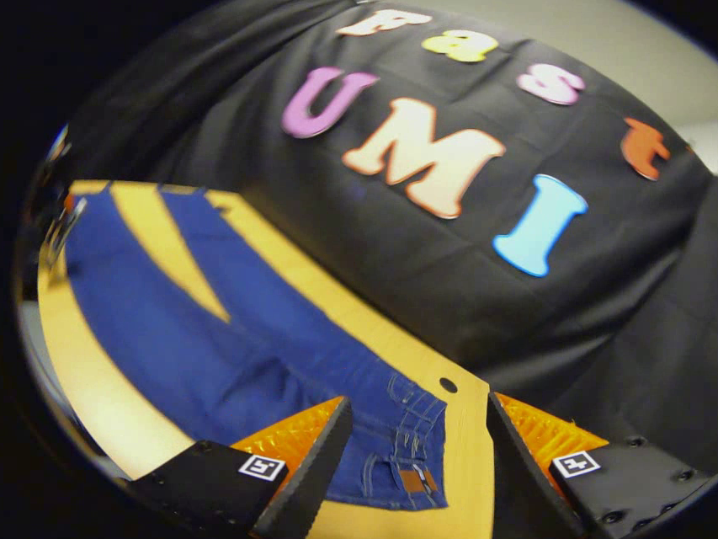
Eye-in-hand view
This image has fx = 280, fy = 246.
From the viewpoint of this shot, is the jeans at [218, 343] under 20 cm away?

no

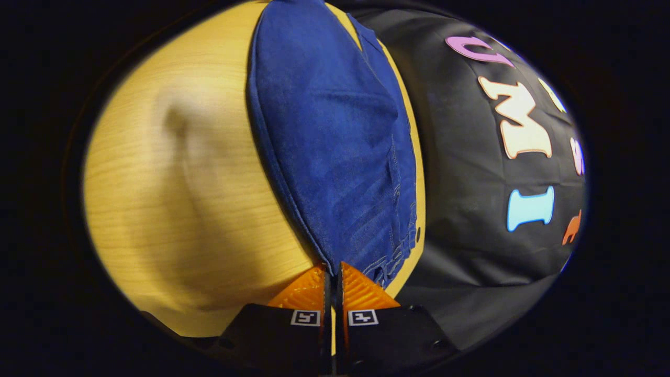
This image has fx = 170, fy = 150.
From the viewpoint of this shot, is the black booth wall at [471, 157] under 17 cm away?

no

